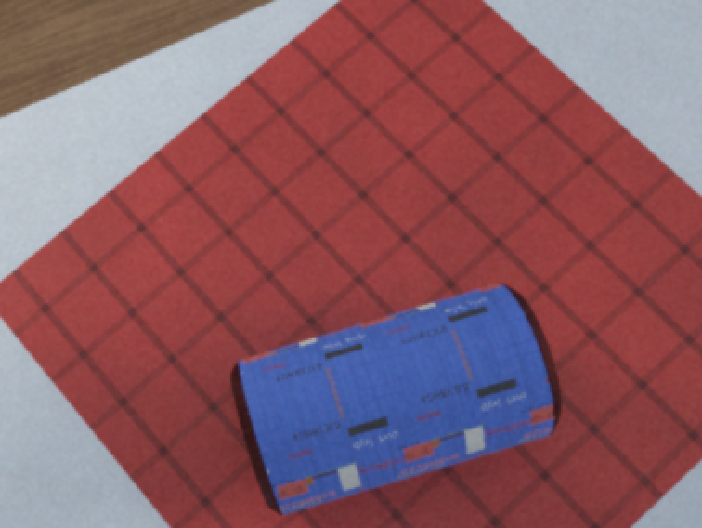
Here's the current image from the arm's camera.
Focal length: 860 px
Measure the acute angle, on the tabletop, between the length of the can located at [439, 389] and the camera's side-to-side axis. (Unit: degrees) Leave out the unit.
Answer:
17
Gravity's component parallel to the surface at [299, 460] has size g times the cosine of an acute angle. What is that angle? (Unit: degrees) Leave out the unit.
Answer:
61
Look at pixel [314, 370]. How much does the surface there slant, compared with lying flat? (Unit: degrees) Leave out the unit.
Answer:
28
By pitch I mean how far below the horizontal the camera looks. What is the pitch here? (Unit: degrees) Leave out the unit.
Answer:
73
